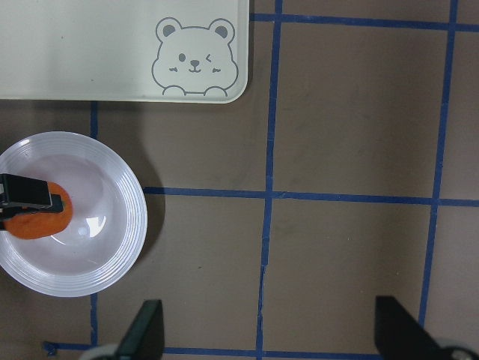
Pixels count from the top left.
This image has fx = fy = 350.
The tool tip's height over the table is 33 centimeters.
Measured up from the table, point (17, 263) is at 3 centimeters.
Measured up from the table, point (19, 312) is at 0 centimeters.
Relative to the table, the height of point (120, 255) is 2 centimeters.
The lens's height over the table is 49 centimeters.
